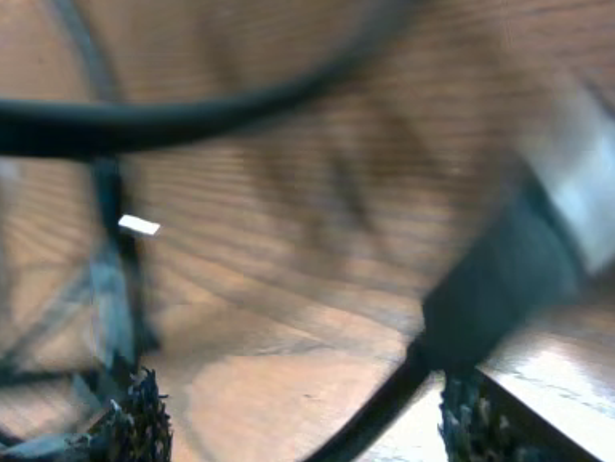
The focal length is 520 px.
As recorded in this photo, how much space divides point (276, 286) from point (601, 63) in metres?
0.123

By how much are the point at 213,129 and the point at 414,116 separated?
0.314 ft

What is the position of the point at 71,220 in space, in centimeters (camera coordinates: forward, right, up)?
(30.2, -14.0, 0.6)

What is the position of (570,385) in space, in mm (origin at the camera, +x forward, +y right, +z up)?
(130, 65, -38)

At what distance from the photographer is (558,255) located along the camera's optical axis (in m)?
0.134

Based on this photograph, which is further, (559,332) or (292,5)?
(292,5)

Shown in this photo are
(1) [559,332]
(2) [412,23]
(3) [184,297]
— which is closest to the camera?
(1) [559,332]

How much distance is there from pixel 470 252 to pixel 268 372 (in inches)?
3.54

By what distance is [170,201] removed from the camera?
0.790 ft

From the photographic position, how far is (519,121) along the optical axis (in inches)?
5.57

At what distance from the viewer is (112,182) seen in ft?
0.904

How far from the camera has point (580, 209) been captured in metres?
0.131

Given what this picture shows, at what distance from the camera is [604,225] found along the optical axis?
128 mm

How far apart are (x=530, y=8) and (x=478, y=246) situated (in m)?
0.066

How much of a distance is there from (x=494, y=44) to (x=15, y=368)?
0.349 metres

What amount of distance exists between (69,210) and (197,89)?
12.8 centimetres

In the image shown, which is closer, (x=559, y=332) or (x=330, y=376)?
(x=559, y=332)

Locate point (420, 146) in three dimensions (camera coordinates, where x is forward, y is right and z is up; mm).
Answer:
(160, 34, 26)

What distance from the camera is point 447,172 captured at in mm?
154

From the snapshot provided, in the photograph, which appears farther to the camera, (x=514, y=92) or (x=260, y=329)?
(x=260, y=329)

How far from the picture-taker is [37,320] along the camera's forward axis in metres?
0.325

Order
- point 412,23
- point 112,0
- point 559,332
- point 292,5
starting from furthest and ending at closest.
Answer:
point 112,0 > point 292,5 > point 412,23 > point 559,332

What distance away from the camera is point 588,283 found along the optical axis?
0.129 meters
